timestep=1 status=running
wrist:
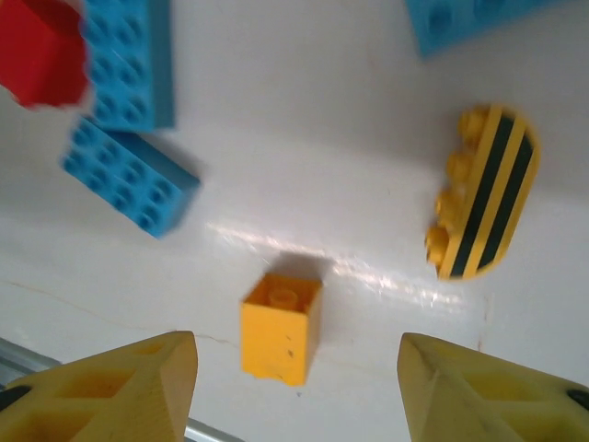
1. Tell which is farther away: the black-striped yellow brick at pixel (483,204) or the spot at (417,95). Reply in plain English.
In terms of distance to the camera, between the black-striped yellow brick at pixel (483,204) and the spot at (417,95) the larger belongs to the spot at (417,95).
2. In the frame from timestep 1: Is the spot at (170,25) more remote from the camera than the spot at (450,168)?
yes
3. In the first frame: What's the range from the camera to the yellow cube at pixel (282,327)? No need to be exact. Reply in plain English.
As far as I can tell, the yellow cube at pixel (282,327) is 16cm from the camera.
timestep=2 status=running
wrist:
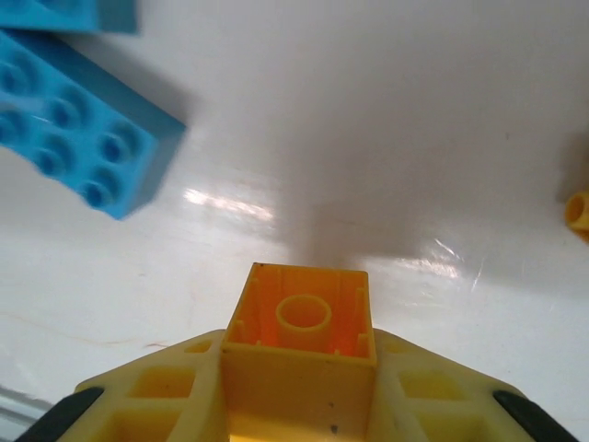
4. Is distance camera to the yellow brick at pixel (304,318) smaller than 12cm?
yes
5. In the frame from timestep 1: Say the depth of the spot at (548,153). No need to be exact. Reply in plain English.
Along the camera's viewing axis, the spot at (548,153) is 14cm out.
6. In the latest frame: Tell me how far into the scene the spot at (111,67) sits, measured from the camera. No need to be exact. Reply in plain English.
The z-distance from the camera to the spot at (111,67) is 11cm.
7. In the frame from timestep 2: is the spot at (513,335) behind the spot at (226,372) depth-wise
yes
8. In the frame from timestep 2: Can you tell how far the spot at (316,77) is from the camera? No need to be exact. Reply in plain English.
The distance from the camera to the spot at (316,77) comes out to 10cm.
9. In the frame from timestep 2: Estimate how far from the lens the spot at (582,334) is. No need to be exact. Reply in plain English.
Along the camera's viewing axis, the spot at (582,334) is 11cm out.
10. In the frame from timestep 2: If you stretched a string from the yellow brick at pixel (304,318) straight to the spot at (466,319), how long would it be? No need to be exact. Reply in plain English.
The distance from the yellow brick at pixel (304,318) to the spot at (466,319) is 7cm.
